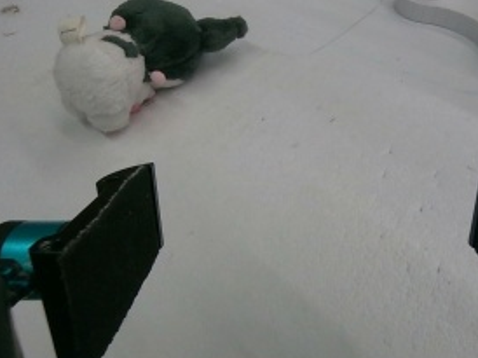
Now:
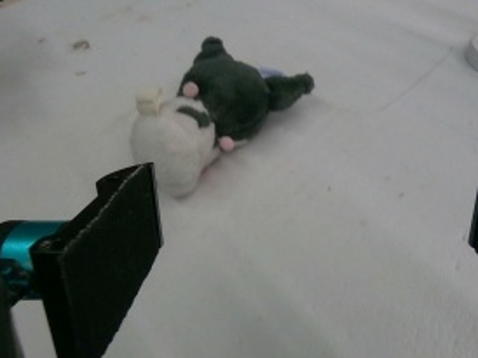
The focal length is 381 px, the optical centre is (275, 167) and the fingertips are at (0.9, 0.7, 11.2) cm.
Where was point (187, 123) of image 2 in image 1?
[113, 50]
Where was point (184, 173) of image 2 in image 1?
[111, 102]
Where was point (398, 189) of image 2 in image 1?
[330, 115]
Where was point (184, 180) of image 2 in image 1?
[112, 110]
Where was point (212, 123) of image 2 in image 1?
[141, 55]
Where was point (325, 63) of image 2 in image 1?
[259, 15]
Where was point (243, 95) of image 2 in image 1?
[172, 28]
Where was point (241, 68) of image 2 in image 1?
[170, 6]
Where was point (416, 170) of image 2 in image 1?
[346, 99]
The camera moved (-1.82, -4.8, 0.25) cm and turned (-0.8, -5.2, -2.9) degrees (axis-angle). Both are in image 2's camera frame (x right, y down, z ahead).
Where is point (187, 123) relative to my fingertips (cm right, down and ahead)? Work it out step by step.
Match in image 1: (113, 50)
Lens distortion: small
Without the rotation = (113, 50) rotated by (0.8, 5.2, 2.9) degrees = (158, 41)
Disparity in y = 41 - 123 = -82 px
Pixels from centre = 41 - 167 = -126 px
Depth = (focal length * move down - pixels from centre * move ahead) / disparity = (381 * (-4.8) - (-126) * 0.25) / (-82) = (-1828.8 - (-31.5)) / (-82) = -1797.3 / (-82) = 21.9 cm
Right of the camera = (x - centre x) * depth / focal length = (187 - 275) * 21.9 / 381 = -5.1 cm
Down from the camera = (y - centre y) * depth / focal length = (123 - 167) * 21.9 / 381 = -2.5 cm
Offset = (right, down, depth) - fingertips = (-5.1, -2.5, 21.9) - (0.9, 0.7, 11.2) = (-6.0, -3.2, 10.7) cm
Between the fingers? no
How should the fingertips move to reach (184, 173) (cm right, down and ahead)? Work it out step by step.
Match in image 1: (111, 102)
Lens distortion: small
Without the rotation = (111, 102) rotated by (0.8, 5.2, 2.9) degrees = (154, 92)
Disparity in y = 92 - 173 = -81 px
Pixels from centre = 92 - 167 = -75 px
Depth = (focal length * move down - pixels from centre * move ahead) / disparity = (381 * (-4.8) - (-75) * 0.25) / (-81) = (-1828.8 - (-18.75)) / (-81) = -1810.05 / (-81) = 22.3 cm
Right of the camera = (x - centre x) * depth / focal length = (184 - 275) * 22.3 / 381 = -5.3 cm
Down from the camera = (y - centre y) * depth / focal length = (173 - 167) * 22.3 / 381 = 0.4 cm
Offset = (right, down, depth) - fingertips = (-5.3, 0.4, 22.3) - (0.9, 0.7, 11.2) = (-6.2, -0.3, 11.1) cm
Between the fingers? no
